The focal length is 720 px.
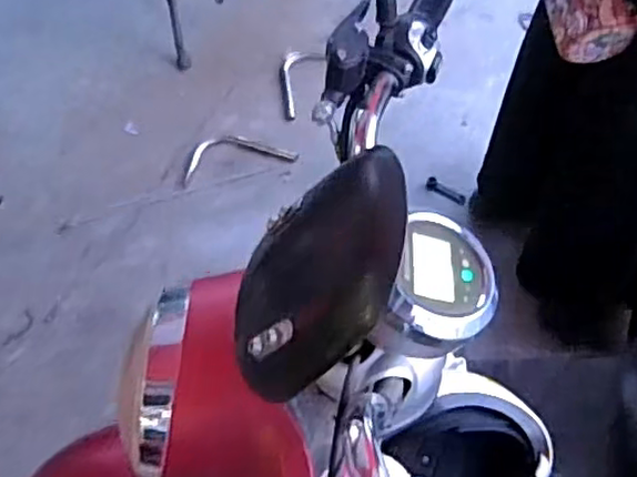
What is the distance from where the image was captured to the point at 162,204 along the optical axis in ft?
5.57

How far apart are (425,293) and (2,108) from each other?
61.83 inches

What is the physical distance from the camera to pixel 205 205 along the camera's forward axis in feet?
5.68

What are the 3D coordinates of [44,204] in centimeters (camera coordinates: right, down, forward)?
(-58.2, -8.5, 176.3)

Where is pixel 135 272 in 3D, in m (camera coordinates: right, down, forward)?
(-0.355, 0.061, 1.608)

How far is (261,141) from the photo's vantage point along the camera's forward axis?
1.84m

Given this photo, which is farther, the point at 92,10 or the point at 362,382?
the point at 92,10

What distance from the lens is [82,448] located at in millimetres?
1027

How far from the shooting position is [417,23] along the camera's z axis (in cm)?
62.8

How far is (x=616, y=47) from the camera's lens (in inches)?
32.44

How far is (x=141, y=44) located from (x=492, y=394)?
4.427 ft

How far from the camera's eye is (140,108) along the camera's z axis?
1813 millimetres

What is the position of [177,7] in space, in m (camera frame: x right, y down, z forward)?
(-0.329, -0.570, 1.821)

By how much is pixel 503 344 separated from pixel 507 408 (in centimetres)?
67.3

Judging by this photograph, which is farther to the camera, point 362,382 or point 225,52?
point 225,52

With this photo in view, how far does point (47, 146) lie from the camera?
1807 mm

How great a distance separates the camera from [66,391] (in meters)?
1.62

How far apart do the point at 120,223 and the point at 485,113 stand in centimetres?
86.2

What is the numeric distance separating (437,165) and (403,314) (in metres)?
1.15

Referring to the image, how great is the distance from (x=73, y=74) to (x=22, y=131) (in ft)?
0.56
